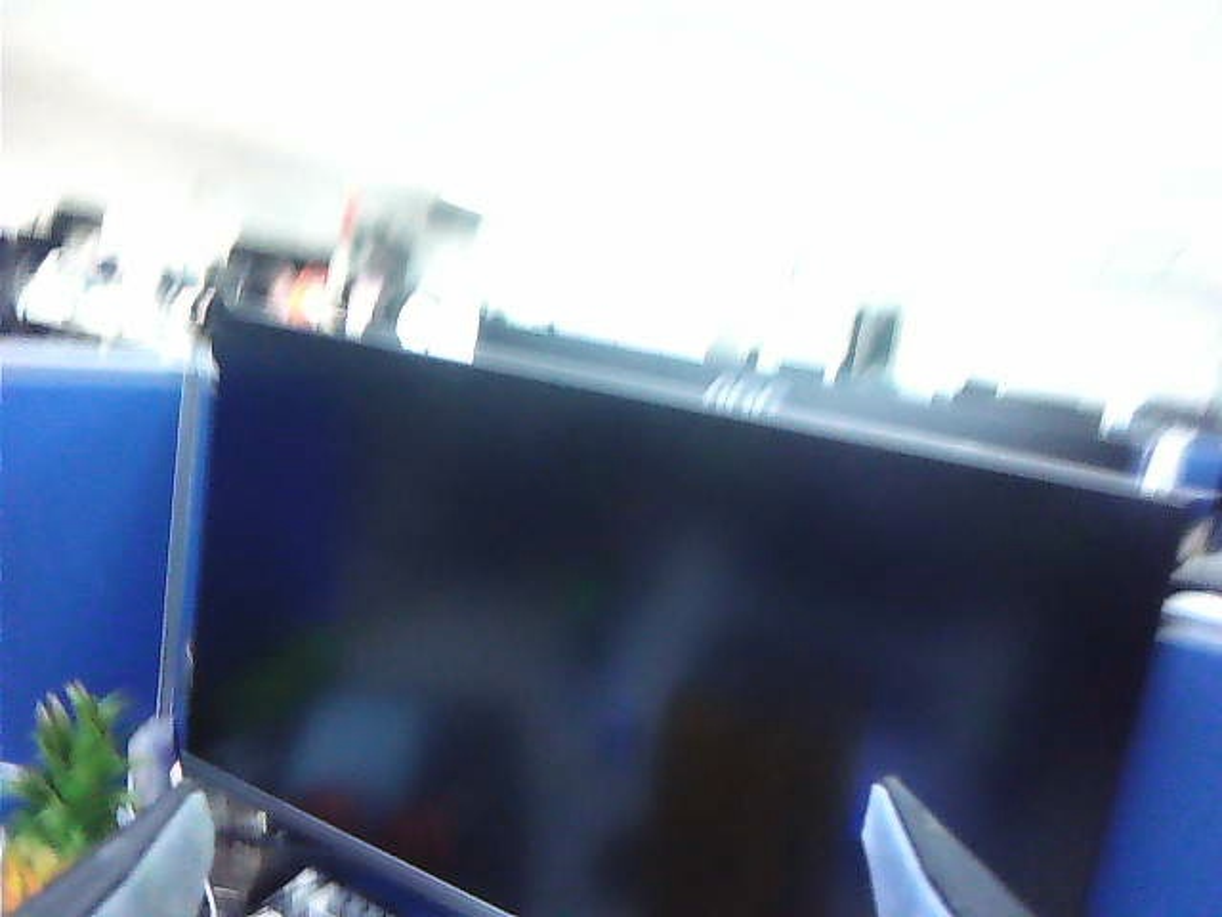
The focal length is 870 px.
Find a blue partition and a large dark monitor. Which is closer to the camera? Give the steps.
Blue partition: at (86, 537), depth ≈ 77.1 cm
Large dark monitor: at (669, 648), depth ≈ 50.8 cm
Depths: 50.8 < 77.1
Closer: large dark monitor
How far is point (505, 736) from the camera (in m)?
0.565
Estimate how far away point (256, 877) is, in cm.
72.0
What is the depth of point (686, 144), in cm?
232.8
